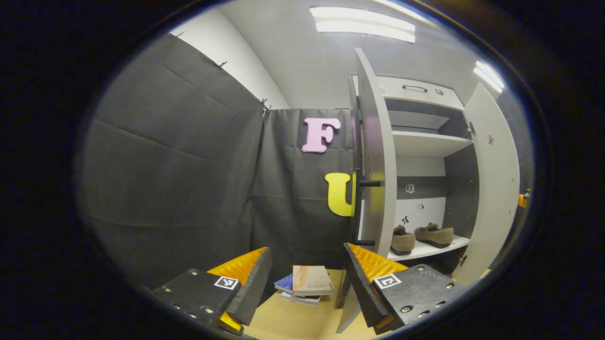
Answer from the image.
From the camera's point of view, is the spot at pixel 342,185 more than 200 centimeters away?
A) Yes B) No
B

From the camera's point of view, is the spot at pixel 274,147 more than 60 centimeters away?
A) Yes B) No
A

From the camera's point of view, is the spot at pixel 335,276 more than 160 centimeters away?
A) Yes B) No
B

